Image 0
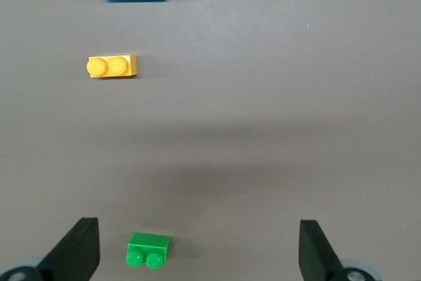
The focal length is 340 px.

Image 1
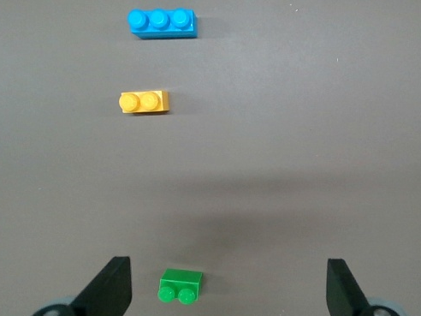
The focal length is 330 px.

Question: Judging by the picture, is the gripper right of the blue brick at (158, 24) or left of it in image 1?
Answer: Right

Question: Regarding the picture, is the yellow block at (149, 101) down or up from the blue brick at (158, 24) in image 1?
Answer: Down

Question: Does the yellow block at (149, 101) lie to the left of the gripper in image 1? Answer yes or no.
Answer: Yes

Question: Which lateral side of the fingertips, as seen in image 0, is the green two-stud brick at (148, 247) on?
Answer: Left

